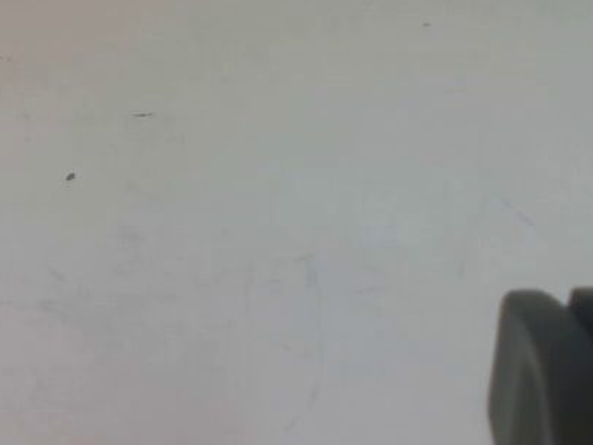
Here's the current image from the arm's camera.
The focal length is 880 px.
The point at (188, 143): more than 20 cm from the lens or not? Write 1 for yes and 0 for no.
1

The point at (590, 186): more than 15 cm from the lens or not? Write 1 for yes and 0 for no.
1

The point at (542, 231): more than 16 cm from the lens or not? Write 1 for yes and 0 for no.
1

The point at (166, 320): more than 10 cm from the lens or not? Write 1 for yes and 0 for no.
1

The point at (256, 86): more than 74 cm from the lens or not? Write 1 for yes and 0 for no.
0

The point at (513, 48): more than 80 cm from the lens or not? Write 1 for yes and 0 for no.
0

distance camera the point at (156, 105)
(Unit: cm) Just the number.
36.3

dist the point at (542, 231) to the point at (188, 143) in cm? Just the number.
13.6

